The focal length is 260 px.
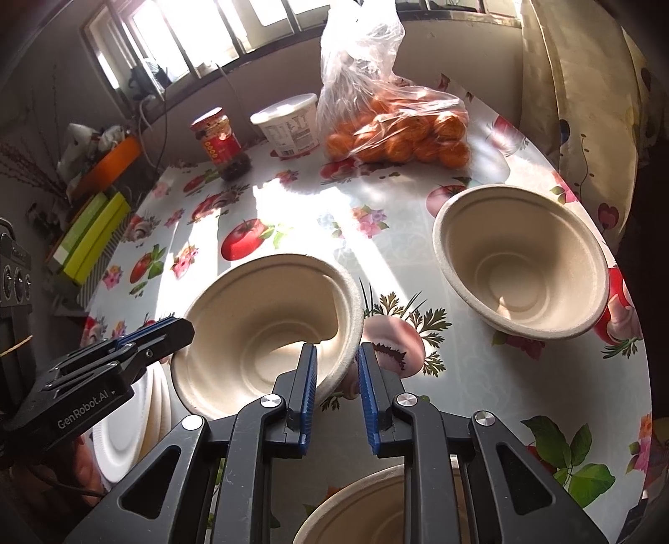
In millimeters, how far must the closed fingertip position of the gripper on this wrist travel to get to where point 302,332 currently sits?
64

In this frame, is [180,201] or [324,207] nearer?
[324,207]

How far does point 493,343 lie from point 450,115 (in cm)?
25.3

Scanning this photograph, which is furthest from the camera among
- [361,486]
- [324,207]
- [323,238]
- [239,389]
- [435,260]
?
[324,207]

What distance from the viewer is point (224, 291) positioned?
0.184 m

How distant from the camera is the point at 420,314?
0.589 feet

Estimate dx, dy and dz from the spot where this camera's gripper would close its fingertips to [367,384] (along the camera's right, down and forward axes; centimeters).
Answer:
(1.1, 0.1, -3.9)

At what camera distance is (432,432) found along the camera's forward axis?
0.061m

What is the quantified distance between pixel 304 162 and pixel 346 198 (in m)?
0.148

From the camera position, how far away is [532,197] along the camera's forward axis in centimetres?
14.9

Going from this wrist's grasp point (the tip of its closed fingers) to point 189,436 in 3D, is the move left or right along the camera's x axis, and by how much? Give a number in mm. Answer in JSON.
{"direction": "left", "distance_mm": 44}

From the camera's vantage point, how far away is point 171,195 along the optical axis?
19.99 inches

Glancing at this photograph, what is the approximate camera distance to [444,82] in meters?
0.357

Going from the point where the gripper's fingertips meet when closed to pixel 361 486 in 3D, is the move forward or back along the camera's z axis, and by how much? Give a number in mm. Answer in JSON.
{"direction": "back", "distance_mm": 40}

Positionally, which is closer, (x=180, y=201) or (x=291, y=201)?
(x=291, y=201)

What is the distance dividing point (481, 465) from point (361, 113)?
0.362 meters

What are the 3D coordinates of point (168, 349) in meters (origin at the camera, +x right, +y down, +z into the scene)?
(-0.101, 0.039, 0.130)

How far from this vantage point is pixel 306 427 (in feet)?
0.242

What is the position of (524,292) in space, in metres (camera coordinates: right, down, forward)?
(0.145, 0.006, 0.156)

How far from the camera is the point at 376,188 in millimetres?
280

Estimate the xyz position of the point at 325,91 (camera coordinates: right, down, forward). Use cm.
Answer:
(-1.2, -25.8, 27.4)

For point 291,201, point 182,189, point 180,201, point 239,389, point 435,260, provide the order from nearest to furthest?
point 239,389, point 435,260, point 291,201, point 180,201, point 182,189

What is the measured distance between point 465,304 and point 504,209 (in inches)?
3.28

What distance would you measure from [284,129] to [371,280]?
29.9 centimetres

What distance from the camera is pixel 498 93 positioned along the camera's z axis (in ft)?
1.212

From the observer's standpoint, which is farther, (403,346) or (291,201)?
(291,201)
